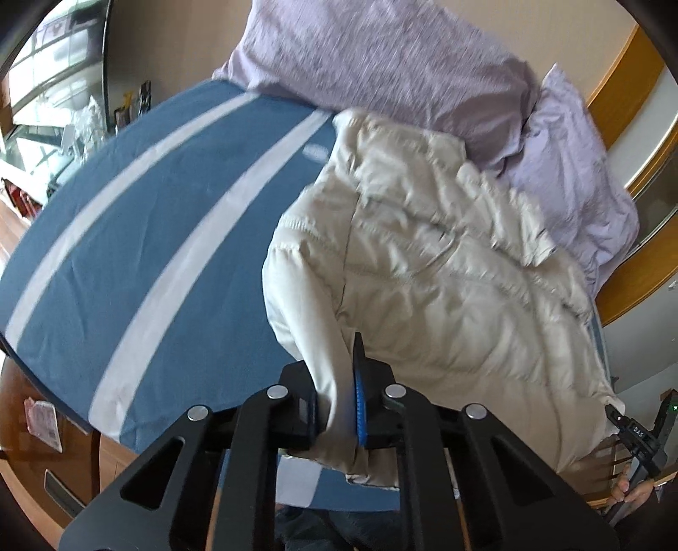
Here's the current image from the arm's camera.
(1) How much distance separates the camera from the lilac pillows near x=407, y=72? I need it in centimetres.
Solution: 34 centimetres
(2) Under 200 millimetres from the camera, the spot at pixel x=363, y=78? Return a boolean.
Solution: false
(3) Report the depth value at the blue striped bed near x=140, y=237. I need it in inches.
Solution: 7 inches
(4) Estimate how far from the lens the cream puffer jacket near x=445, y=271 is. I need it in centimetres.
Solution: 22 centimetres
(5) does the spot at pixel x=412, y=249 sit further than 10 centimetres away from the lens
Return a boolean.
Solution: true
